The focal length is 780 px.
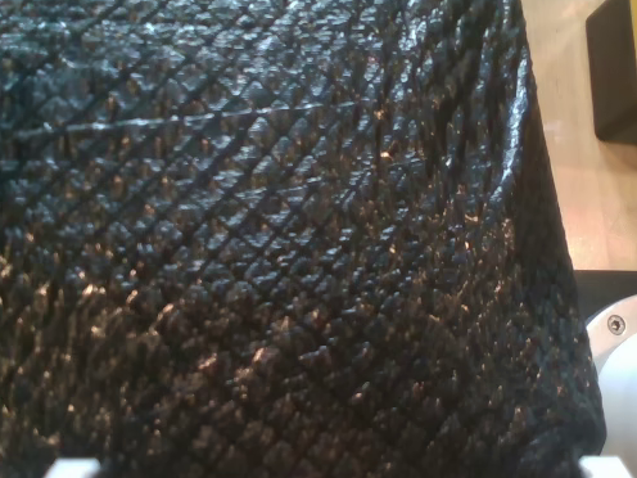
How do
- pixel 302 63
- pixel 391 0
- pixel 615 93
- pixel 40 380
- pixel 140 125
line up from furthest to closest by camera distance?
1. pixel 615 93
2. pixel 391 0
3. pixel 302 63
4. pixel 140 125
5. pixel 40 380

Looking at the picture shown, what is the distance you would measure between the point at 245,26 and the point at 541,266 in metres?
0.12

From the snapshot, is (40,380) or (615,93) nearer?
(40,380)

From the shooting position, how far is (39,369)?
19.6cm

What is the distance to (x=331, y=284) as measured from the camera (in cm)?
21.8

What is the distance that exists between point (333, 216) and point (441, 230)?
0.03 m

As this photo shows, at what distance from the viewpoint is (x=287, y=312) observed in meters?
0.21

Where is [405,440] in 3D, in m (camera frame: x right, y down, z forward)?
(0.024, 0.055, 0.214)

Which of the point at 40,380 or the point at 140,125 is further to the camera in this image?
the point at 140,125

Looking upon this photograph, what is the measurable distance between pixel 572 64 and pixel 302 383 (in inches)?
10.05

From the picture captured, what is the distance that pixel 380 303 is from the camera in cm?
22.0

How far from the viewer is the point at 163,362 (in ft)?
0.66

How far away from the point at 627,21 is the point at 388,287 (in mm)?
218

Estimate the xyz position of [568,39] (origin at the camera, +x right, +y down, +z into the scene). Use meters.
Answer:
(0.125, -0.099, 0.392)

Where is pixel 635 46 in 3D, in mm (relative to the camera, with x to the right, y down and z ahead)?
(144, -87, 356)

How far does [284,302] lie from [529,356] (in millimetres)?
77

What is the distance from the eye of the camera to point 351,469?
0.685 feet

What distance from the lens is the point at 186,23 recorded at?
0.789 ft

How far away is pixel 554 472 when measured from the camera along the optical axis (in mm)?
226

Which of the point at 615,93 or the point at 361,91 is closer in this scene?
the point at 361,91

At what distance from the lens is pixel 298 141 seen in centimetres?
23.3

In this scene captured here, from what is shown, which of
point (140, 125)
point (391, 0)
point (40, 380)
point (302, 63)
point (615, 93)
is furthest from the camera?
point (615, 93)

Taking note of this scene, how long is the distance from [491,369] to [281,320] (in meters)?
0.06
